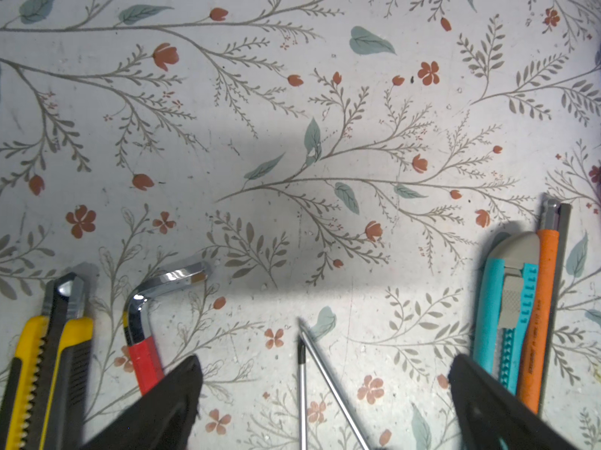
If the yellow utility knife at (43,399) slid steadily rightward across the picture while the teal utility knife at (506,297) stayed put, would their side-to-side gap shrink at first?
yes
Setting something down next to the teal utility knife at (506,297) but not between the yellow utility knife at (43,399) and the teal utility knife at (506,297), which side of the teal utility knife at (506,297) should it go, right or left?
right
